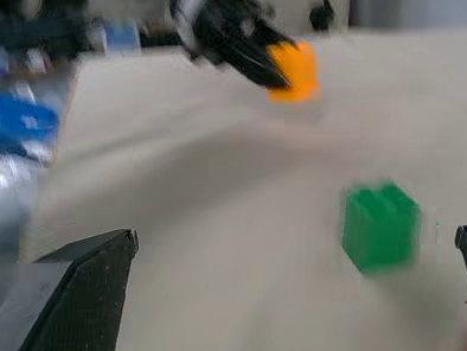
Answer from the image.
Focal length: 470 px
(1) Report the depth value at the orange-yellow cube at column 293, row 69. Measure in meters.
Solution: ~0.399 meters.
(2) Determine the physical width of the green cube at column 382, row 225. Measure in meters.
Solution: ~0.045 meters.
